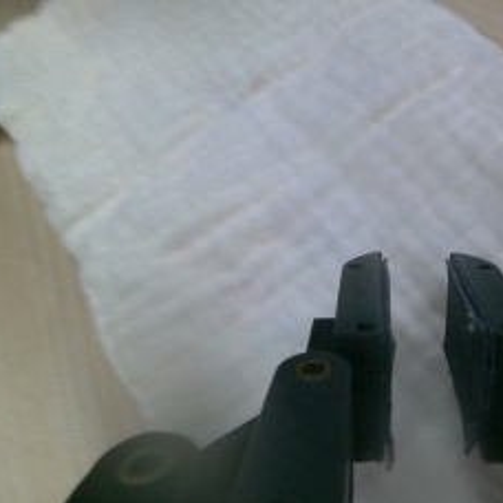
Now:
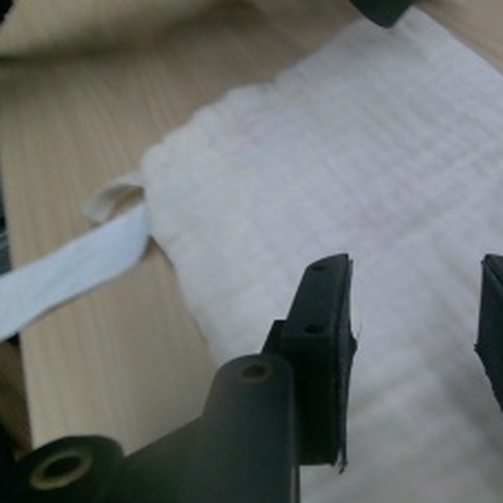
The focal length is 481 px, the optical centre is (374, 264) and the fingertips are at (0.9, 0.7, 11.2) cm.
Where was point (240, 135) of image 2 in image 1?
[94, 19]
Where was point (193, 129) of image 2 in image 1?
[41, 16]
